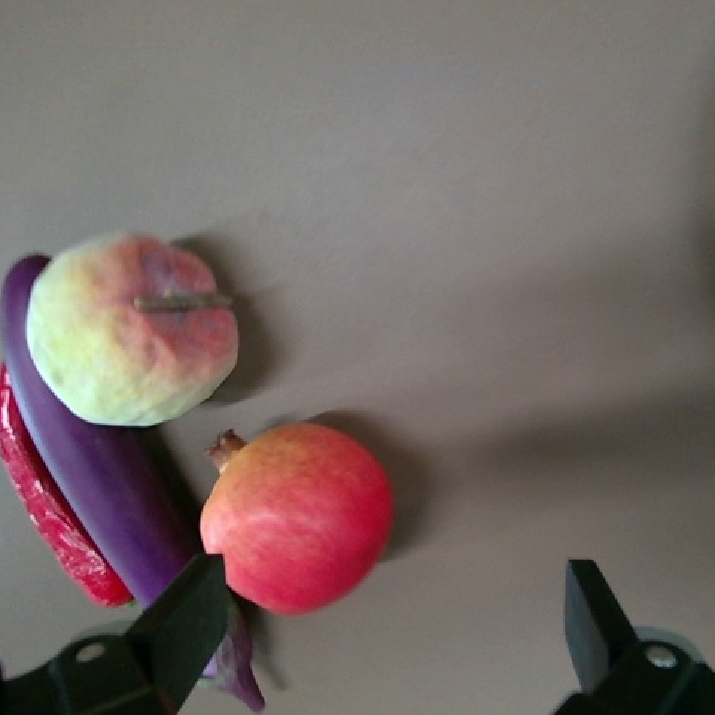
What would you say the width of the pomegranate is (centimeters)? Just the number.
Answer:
7.6
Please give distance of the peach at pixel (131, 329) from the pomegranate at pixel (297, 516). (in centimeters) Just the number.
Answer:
9.1
